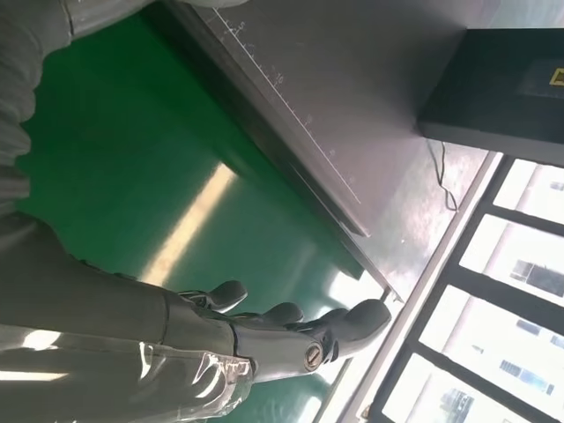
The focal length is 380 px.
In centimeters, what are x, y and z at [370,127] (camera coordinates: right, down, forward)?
(9.1, -8.6, 38.8)

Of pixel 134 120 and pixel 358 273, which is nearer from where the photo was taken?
pixel 134 120

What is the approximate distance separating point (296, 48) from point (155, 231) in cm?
19.2

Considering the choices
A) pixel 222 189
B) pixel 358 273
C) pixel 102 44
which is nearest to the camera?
pixel 102 44

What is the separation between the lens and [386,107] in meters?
0.398

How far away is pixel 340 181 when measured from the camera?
0.379 m

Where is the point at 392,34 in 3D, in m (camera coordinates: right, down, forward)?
(0.109, -0.174, 0.372)

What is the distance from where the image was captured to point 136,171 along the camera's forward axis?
0.306 metres

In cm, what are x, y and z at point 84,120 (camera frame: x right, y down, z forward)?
(-14.0, -6.5, 27.1)

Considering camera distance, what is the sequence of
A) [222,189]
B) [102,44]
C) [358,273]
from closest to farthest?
[102,44] < [222,189] < [358,273]

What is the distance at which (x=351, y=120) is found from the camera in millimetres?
364

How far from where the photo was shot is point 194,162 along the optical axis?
33.7cm

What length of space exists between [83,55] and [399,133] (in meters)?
0.319

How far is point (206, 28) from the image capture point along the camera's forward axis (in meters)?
0.242

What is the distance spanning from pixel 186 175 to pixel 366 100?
0.187m

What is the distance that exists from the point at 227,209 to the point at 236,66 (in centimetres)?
15.2

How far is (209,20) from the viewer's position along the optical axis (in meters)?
0.240

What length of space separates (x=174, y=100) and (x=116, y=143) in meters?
0.056

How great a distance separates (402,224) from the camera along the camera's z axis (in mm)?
544

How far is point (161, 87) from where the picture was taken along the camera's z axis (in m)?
0.298

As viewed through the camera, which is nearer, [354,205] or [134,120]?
[134,120]

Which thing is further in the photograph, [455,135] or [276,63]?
[455,135]

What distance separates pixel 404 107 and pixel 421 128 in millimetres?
49
